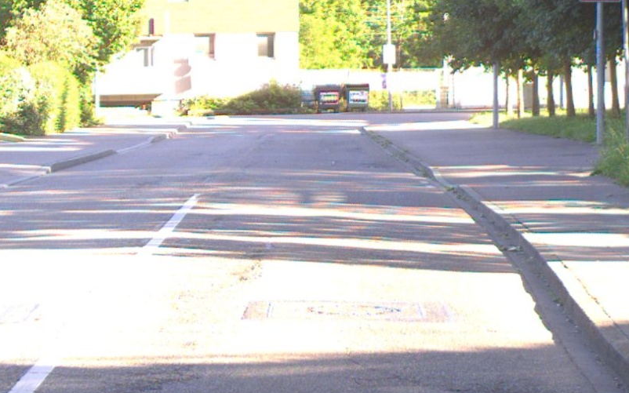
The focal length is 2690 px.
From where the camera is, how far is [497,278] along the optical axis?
21.3 m

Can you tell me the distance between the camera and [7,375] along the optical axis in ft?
47.3

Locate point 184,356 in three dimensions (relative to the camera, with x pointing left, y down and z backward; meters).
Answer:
(0.74, 0.90, -15.31)

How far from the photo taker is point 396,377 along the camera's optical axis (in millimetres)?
14343

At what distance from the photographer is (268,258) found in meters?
22.9

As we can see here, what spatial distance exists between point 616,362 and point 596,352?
0.40 metres

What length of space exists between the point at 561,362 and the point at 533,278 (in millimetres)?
6071

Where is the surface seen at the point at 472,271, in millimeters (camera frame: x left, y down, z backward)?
(-1276, 599, -21738)

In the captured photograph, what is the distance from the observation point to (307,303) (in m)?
18.5

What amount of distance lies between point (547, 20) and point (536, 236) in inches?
1515

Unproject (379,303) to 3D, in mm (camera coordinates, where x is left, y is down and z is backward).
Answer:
(-446, 730, -18467)

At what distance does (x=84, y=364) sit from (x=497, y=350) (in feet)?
8.21

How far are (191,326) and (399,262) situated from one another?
19.6 ft

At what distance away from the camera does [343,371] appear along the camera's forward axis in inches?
572

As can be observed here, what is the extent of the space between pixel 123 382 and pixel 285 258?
8.98 metres

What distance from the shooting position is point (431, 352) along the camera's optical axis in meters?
15.5

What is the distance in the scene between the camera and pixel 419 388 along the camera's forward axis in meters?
13.8

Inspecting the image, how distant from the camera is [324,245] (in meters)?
24.5
